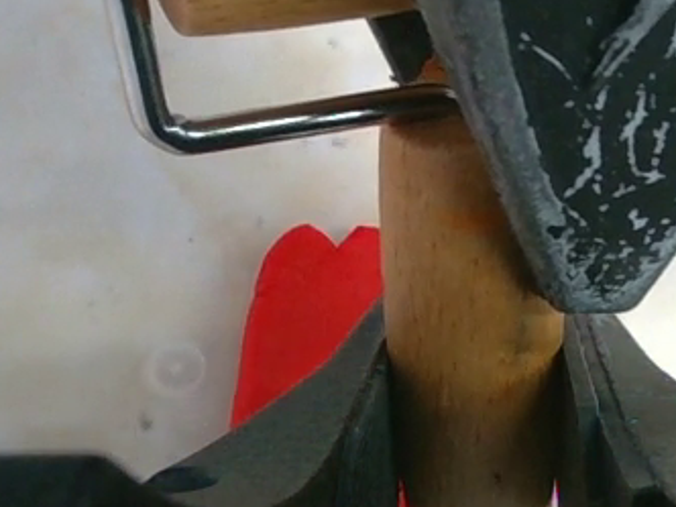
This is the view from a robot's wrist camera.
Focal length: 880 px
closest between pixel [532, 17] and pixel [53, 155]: Pixel [532, 17]
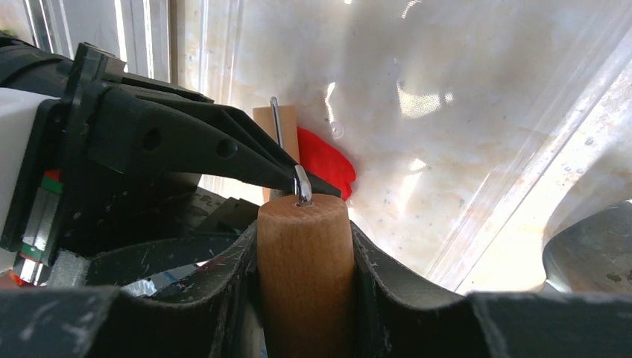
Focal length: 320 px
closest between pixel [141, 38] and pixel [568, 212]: Pixel [568, 212]
